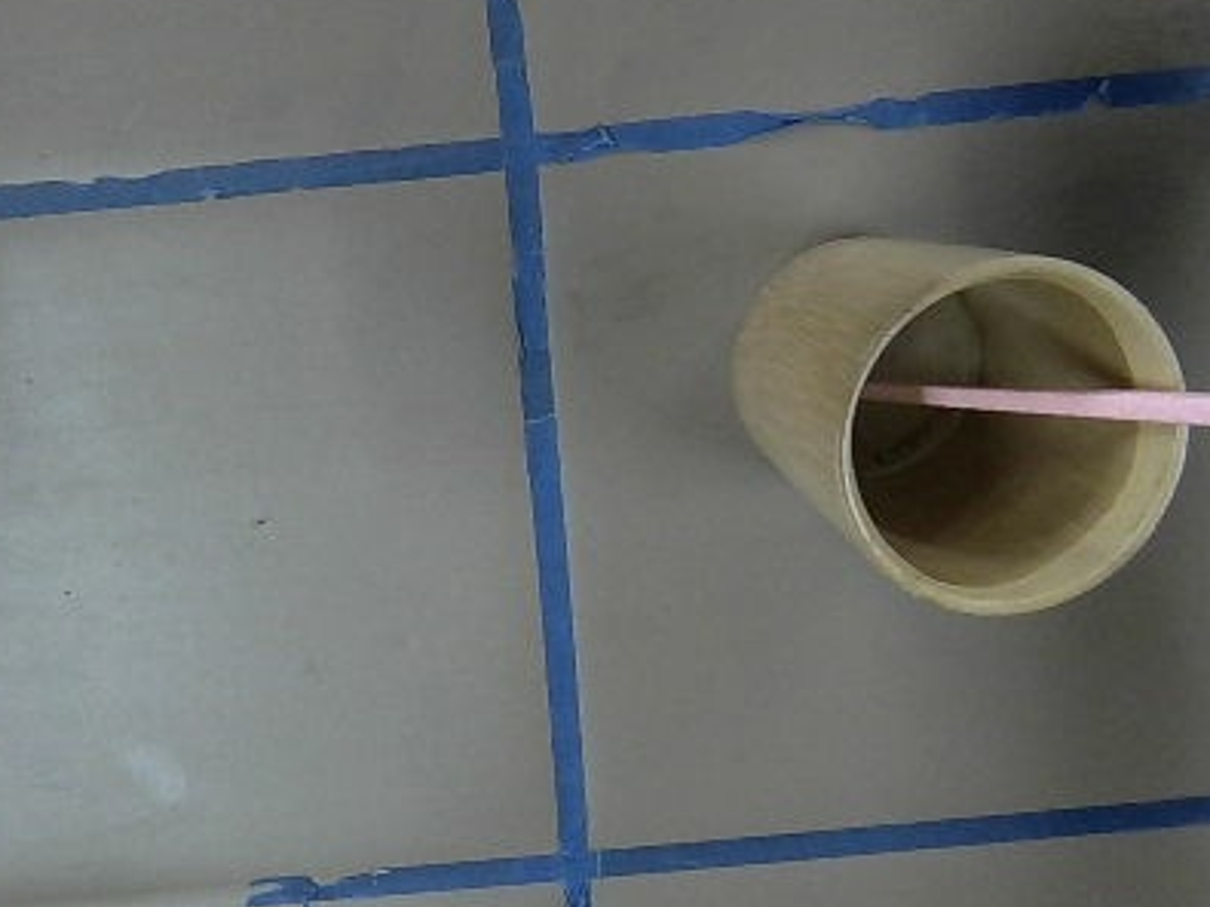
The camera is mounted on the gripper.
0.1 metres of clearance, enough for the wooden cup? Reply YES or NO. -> YES
